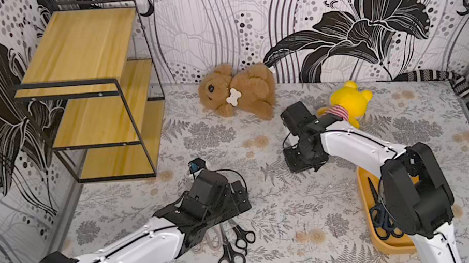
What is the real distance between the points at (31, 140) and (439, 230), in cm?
89.1
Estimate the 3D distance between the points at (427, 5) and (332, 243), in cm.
70.2
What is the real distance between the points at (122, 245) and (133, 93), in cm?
53.6
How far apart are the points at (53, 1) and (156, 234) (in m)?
0.734
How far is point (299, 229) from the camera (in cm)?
92.6
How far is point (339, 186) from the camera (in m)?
1.002
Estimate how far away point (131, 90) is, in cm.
98.9
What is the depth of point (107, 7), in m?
1.042
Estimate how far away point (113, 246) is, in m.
0.522
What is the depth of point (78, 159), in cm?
109.6
